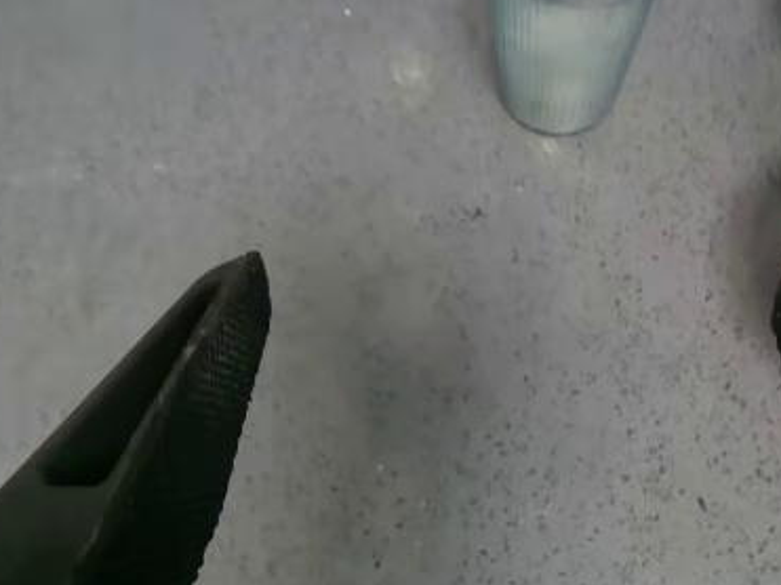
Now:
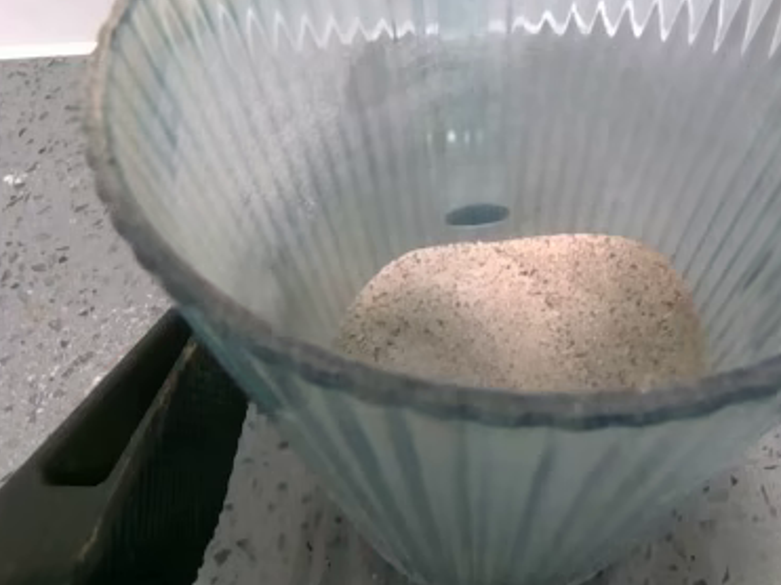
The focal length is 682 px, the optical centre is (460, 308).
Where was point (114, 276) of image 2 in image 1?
[393, 28]
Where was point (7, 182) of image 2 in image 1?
out of view
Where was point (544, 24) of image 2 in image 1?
out of view
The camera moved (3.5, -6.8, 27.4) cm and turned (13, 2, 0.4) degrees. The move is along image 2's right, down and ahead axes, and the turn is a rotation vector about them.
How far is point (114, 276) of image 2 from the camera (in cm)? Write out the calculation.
Same point in image 1: (393, 28)
Lens distortion: small
With the camera's turn undone = (393, 28) rotated by (-13, -2, -0.4) degrees = (372, 196)
Shift in x = 372 - 114 = 258 px
Pixels from centre = 372 - 460 = -88 px
Depth = (focal length × move right - pixels from centre × move ahead) / shift = (682 × 3.5 - (-88) × 27.4) / 258 = (2387 - (-2411.2)) / 258 = 4798.2 / 258 = 18.6 cm
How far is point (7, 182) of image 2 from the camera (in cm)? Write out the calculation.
Same point in image 1: out of view, so can't triangulate
Depth by eye ≈ 20.5 cm
